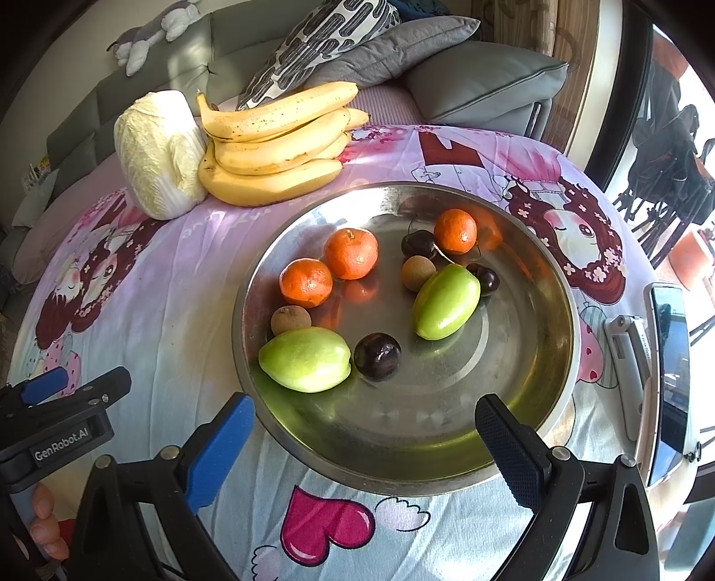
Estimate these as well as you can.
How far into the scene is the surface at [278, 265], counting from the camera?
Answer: Maybe 20 cm.
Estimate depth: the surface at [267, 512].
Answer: The camera is 13 cm from the surface at [267, 512].
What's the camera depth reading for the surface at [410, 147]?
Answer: 32 cm.
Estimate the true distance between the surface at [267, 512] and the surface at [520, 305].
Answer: About 23 cm.
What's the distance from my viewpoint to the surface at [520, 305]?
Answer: 19 cm.
